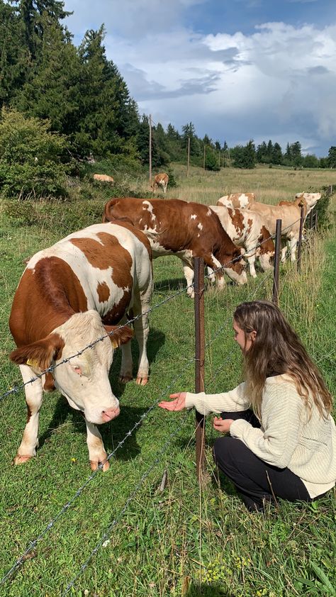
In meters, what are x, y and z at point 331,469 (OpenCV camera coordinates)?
(0.99, 1.04, 2.53)

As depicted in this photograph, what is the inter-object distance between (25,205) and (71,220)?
4.17 ft

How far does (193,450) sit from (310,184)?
36.9 m

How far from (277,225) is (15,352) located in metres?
3.57

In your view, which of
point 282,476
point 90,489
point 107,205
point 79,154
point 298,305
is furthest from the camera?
point 79,154

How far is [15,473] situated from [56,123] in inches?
907

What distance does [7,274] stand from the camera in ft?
25.7

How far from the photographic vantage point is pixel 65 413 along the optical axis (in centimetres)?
441

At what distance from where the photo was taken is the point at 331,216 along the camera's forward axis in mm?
16031

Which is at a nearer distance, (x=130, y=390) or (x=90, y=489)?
(x=90, y=489)

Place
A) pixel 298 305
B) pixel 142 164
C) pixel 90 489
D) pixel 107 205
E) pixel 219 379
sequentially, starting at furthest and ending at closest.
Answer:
1. pixel 142 164
2. pixel 107 205
3. pixel 298 305
4. pixel 219 379
5. pixel 90 489

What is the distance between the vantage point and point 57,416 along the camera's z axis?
4332 millimetres

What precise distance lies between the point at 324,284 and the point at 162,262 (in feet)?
18.6

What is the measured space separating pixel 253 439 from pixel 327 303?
437 cm

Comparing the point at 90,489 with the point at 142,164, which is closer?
the point at 90,489

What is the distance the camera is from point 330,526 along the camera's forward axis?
98.3 inches

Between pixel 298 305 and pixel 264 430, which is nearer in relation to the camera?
pixel 264 430

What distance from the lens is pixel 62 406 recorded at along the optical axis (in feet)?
14.8

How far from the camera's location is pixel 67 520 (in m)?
2.95

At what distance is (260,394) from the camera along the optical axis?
2.55 meters

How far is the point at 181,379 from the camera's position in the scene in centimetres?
504

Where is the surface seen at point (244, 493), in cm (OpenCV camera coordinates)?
(50, 127, 272)

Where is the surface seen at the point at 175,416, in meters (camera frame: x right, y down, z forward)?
(0.07, 1.19, 4.19)
